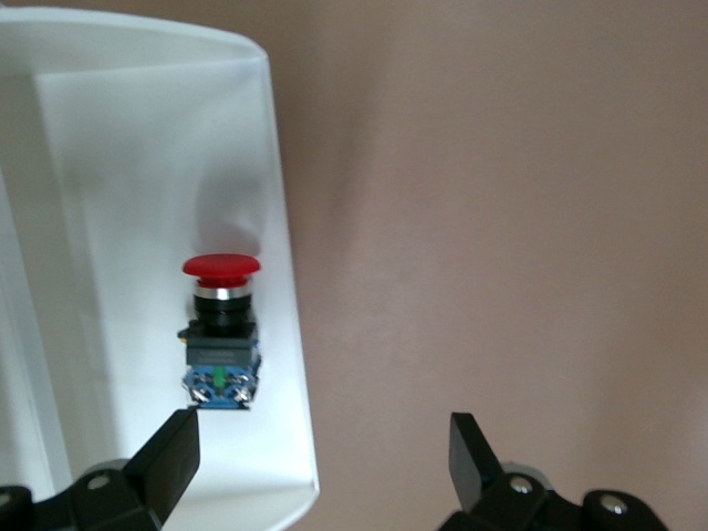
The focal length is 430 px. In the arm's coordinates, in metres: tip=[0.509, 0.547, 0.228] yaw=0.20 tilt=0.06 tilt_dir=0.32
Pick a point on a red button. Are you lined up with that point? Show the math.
Red button: pixel (221, 333)
Spot straight below the gripper: (327, 305)
Offset right in the picture ≈ -0.053 m
Offset up in the picture ≈ 0.021 m (as if seen from straight overhead; perspective puts the point's pixel below the landing spot)
Picture right, in the arm's axes = (cos(yaw), sin(yaw)) = (cos(0.20), sin(0.20)) = (0.980, 0.199)
Picture up, in the arm's axes = (-sin(yaw), cos(yaw)) = (-0.199, 0.980)
Move = offset right * picture right + offset up * picture up = -0.053 * (0.980, 0.199) + 0.021 * (-0.199, 0.980) = (-0.056, 0.010) m
Target = tip + move = (0.509, 0.547) + (-0.056, 0.010) = (0.453, 0.557) m
Length of the move = sqrt((-0.056)^2 + 0.010^2) = 0.057 m
Lined up (within 0.02 m)? 0.057 >= 0.02, so no
